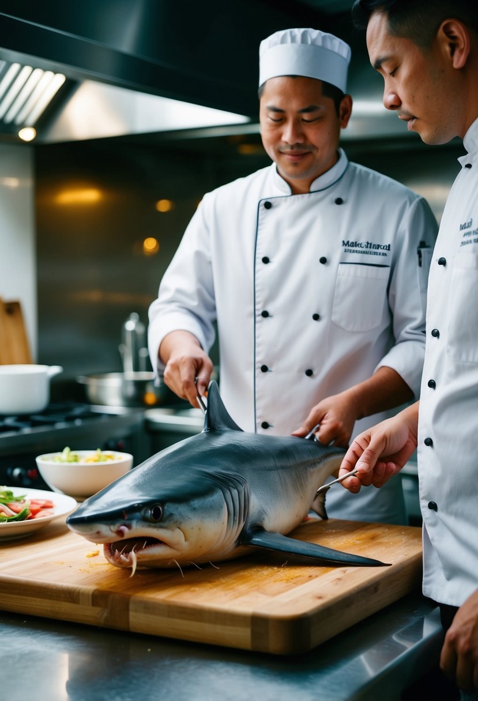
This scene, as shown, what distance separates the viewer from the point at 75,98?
317 centimetres

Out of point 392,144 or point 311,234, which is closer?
point 311,234

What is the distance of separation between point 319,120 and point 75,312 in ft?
6.08

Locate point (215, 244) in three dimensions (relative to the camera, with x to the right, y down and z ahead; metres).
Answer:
(-0.06, -0.29, 2.29)

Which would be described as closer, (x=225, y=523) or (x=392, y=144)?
(x=225, y=523)

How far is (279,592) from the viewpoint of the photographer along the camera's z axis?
1219mm

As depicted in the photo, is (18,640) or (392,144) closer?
(18,640)

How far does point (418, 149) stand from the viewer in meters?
3.34

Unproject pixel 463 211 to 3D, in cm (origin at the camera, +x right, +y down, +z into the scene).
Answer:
(38, -23, 139)

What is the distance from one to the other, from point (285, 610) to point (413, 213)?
4.25 ft

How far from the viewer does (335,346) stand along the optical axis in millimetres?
2111

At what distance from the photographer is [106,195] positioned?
12.3 feet

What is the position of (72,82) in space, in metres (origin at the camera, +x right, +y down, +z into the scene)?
(-0.64, -1.03, 3.17)

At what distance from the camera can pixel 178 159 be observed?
4.04m

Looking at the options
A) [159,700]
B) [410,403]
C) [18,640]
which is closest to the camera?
[159,700]

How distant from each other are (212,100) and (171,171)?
1641 millimetres

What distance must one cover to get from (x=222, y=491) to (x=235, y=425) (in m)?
0.34

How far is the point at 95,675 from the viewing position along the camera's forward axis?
1.04m

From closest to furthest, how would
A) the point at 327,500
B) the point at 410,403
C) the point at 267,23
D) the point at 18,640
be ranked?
the point at 18,640 → the point at 327,500 → the point at 267,23 → the point at 410,403

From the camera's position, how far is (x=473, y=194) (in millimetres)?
1364

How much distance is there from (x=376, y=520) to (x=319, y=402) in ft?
1.08

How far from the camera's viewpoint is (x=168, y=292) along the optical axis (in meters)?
2.27

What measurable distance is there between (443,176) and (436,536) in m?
2.26
